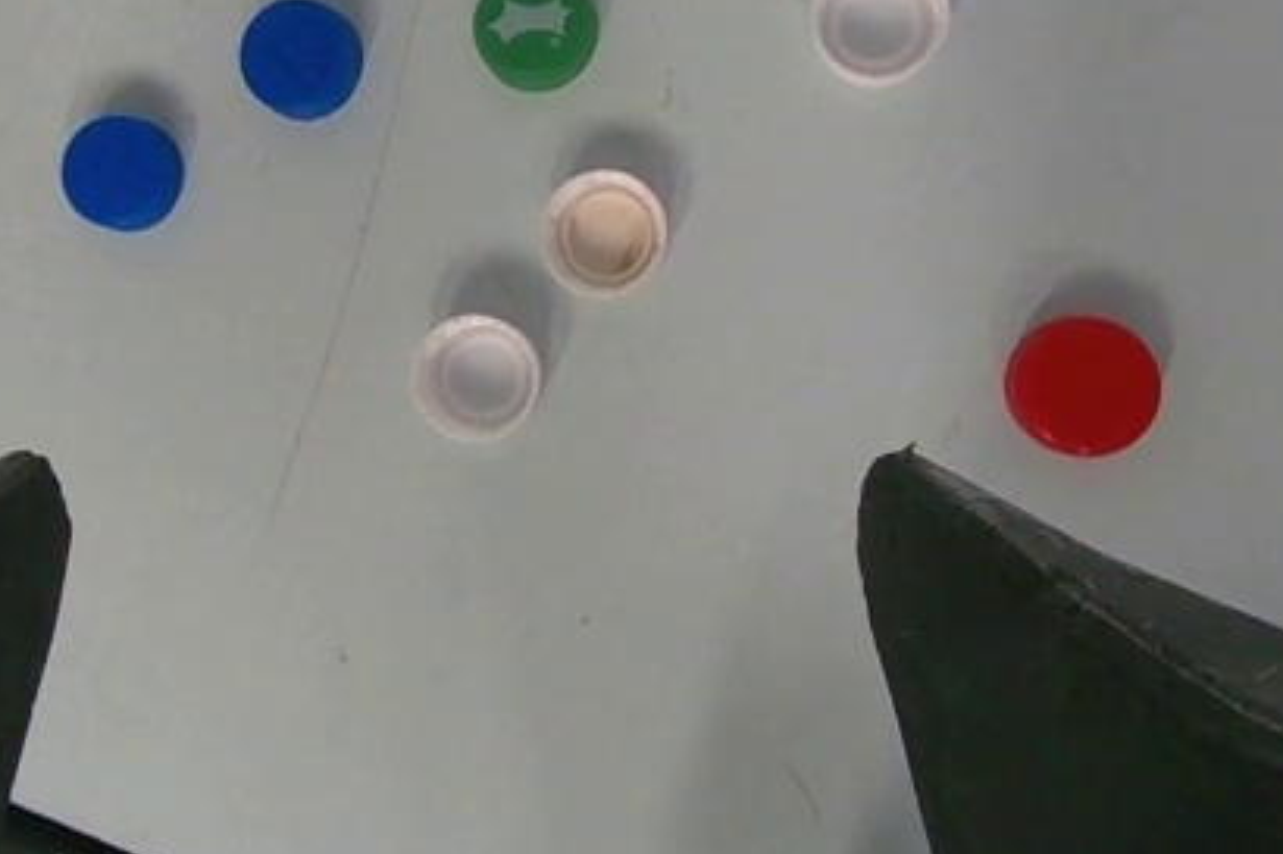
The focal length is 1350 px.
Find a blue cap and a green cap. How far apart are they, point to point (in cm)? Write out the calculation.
Blue cap: at (298, 48), depth ≈ 34.3 cm
Green cap: at (536, 14), depth ≈ 32.7 cm
Offset across the image ≈ 6.0 cm
Depth offset = 34.3 − 32.7 = 1.6 cm
Total distance = √(offset across the image² + depth offset²) = √(6.0² + 1.6²) = 6.2 cm
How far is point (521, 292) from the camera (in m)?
0.34
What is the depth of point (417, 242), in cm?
34.5
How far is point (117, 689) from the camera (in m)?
0.36
